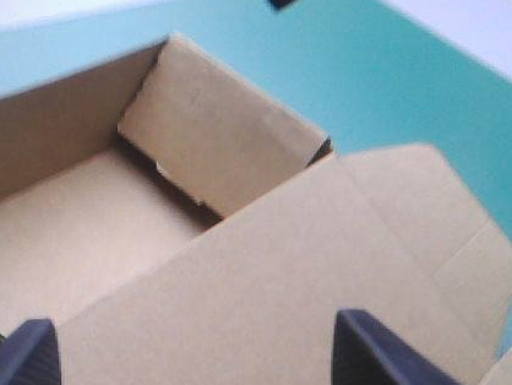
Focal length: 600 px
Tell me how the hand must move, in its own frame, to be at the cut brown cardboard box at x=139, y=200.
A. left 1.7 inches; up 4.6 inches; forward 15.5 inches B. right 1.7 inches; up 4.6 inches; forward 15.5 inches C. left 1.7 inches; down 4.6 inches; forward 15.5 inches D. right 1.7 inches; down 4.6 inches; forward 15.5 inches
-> C
